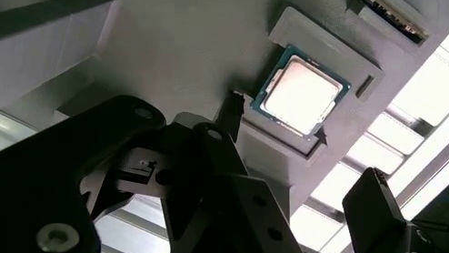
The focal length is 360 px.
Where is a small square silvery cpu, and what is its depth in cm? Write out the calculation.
Pixel: (301, 92)
Opposite edges: (270, 75), (329, 114)
Size in the image = √((329 − 270)² + (114 − 75)²) = 71 px
Actual size ≈ 3.6 cm
Distance = focal length × actual size ÷ size in the image = 360 × 3.6 ÷ 71 = 18.3 cm
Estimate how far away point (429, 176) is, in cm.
22.9
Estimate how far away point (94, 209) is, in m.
0.093
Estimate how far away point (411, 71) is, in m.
0.186
